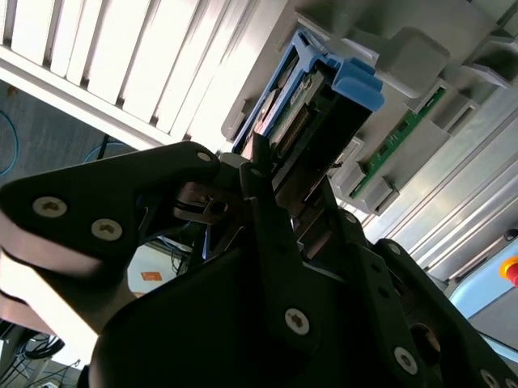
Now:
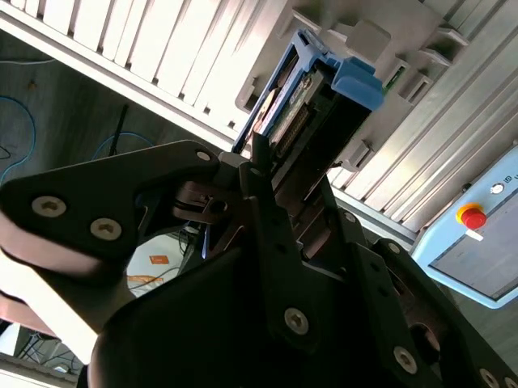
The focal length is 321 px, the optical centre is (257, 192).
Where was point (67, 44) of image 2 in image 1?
[5, 55]
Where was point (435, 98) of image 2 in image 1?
[478, 125]
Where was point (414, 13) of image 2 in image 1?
[459, 16]
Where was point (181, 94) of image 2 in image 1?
[154, 119]
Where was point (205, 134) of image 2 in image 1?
hidden
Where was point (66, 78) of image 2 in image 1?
hidden
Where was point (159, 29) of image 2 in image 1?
[121, 37]
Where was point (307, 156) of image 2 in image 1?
moved
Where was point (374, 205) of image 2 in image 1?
hidden
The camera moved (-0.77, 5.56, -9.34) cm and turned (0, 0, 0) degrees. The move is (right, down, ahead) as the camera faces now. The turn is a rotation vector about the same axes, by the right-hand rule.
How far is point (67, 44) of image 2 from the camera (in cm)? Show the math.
In image 1: (5, 55)
Lens distortion: small
Corrected for the turn = (5, 55) rotated by (0, 0, 0) degrees = (5, 55)
Disparity in x = 5 - 67 = -62 px
Pixels from centre = 5 - 257 = -252 px
Depth = (focal length · move right - pixels from centre · move ahead) / disparity = (321 · (-0.77) - (-252) · (-9.34)) / (-62) = (-247.17 - 2353.68) / (-62) = -2600.85 / (-62) = 41.9 cm
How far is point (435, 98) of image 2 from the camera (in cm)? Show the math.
In image 1: (478, 125)
Lens distortion: small
Corrected for the turn = (478, 125) rotated by (0, 0, 0) degrees = (478, 125)
Disparity in x = 478 - 435 = 43 px
Pixels from centre = 478 - 257 = 221 px
Depth = (focal length · move right - pixels from centre · move ahead) / disparity = (321 · (-0.77) - 221 · (-9.34)) / 43 = (-247.17 - (-2064.14)) / 43 = 1816.97 / 43 = 42.3 cm
